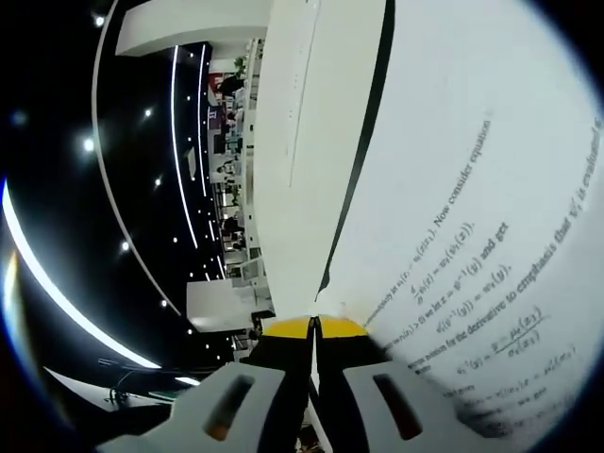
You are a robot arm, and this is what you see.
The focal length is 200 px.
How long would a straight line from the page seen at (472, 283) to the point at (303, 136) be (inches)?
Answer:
7.0 in.
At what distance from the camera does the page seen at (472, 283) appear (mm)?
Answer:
37 mm.
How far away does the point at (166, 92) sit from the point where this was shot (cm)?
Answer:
280.2 cm.
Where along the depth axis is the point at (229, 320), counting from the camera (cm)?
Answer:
374.1 cm.
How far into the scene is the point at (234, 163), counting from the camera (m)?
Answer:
5.230 m.
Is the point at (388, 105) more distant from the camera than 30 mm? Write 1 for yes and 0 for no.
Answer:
1
